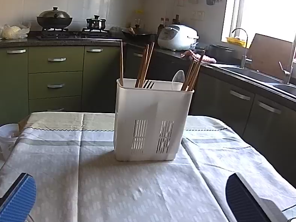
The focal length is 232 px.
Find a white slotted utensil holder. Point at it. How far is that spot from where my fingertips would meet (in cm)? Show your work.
Where the fingertips would meet: pixel (130, 172), depth ≈ 13.1 cm
White slotted utensil holder: pixel (153, 121), depth ≈ 43.6 cm
Ahead = object depth - fingertip depth = 43.6 - 13.1 = 30.5 cm
Right of the fingertips ≈ 4.4 cm
Down from the fingertips ≈ -1.6 cm
Straight-line distance = sqrt(ahead^2 + right^2 + down^2) = sqrt(30.5^2 + 4.4^2 + (-1.6)^2) = 30.9 cm
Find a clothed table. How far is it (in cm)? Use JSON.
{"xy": [132, 203], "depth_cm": 35.5}
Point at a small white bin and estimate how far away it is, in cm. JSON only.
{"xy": [8, 137], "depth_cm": 141.6}
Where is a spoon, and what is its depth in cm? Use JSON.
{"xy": [177, 79], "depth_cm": 47.6}
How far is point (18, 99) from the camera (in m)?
1.724
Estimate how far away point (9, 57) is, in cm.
155.3
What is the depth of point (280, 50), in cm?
129.6
